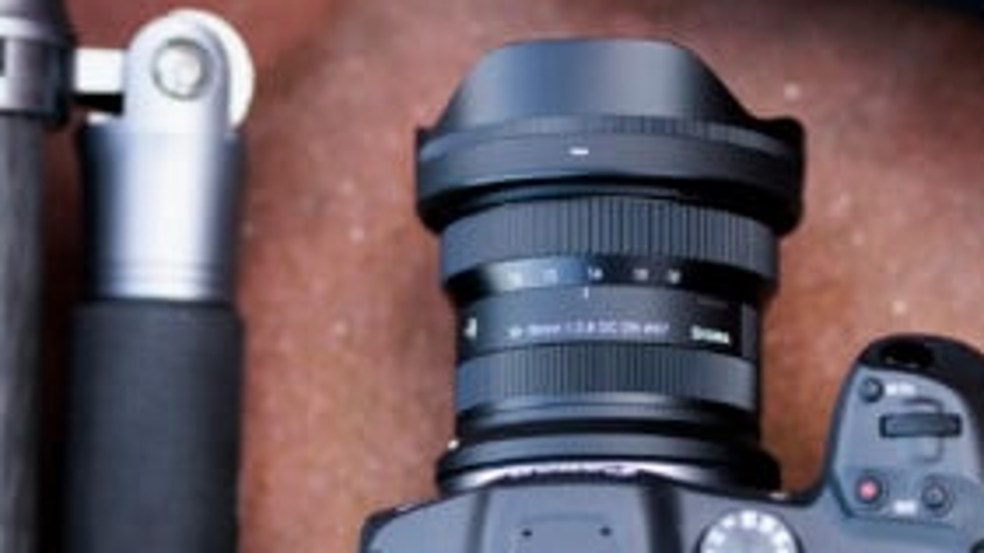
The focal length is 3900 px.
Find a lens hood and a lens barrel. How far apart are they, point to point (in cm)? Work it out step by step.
Lens hood: at (604, 134), depth ~ 78.7 cm
Lens barrel: at (607, 260), depth ~ 79.3 cm
Difference in the image plane ~ 2.5 cm
Depth difference = 79.3 - 78.7 = 0.6 cm
Total distance = sqrt(difference in the image plane**2 + depth difference**2) = sqrt(2.5**2 + 0.6**2) = 2.6 cm
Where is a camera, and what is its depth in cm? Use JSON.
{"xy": [667, 460], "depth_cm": 78.9}
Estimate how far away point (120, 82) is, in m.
0.845
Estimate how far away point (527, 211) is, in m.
0.794
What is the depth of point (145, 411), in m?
0.840
